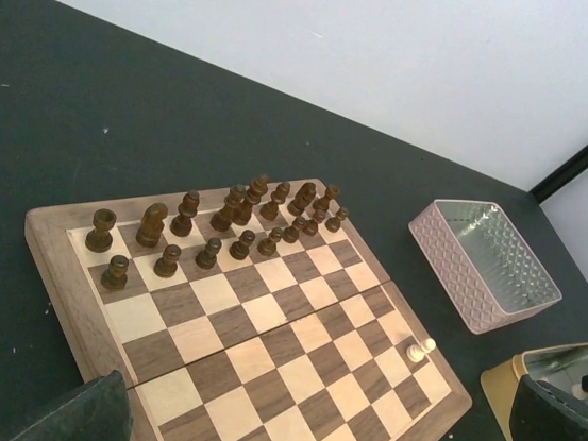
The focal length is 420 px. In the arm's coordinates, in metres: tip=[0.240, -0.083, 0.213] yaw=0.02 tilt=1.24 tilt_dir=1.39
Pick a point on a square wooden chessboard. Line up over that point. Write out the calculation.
Square wooden chessboard: at (279, 397)
Spot straight below the gripper: below the image
Offset right in the image ≈ 0.071 m
Offset up in the image ≈ 0.086 m
Image right, in the arm's axes = (cos(yaw), sin(yaw)) = (cos(0.02), sin(0.02)) = (1.000, 0.020)
Image up, in the arm's axes = (-sin(yaw), cos(yaw)) = (-0.020, 1.000)
Move = offset right × image right + offset up × image up = 0.071 × (1.000, 0.020) + 0.086 × (-0.020, 1.000) = (0.069, 0.087) m
Target = tip + move = (0.240, -0.083) + (0.069, 0.087) = (0.309, 0.004) m
Length of the move = √(0.069² + 0.087²) = 0.111 m
Lined up already (within 0.02 m)? 0.111 ≥ 0.02, so no
